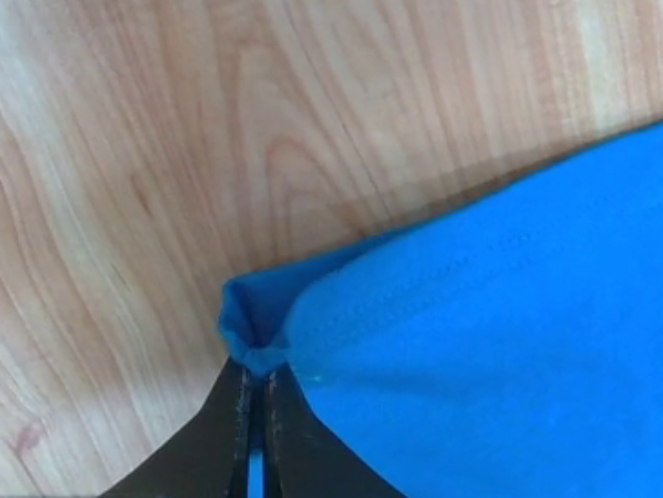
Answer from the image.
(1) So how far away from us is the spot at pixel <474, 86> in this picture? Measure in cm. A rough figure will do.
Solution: about 16 centimetres
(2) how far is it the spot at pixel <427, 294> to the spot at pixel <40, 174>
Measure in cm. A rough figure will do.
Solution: about 9 centimetres
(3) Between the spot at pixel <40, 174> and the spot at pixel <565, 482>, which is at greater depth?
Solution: the spot at pixel <565, 482>
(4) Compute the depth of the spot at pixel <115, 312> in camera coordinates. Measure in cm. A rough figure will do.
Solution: about 15 centimetres
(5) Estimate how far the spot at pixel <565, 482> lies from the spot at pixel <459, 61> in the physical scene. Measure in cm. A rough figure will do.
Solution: about 13 centimetres
